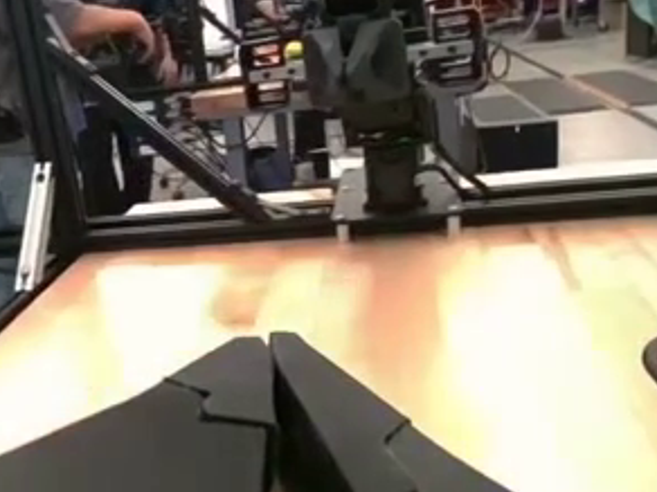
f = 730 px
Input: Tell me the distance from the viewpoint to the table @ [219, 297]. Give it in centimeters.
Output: 66.1 centimeters
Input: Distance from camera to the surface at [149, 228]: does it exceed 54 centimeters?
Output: Yes
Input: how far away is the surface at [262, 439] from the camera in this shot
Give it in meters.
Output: 0.067 meters
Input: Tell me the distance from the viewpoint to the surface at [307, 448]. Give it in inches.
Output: 3.1 inches
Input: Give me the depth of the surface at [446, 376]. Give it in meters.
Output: 0.495 meters
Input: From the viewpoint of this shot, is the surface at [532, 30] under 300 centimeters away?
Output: No
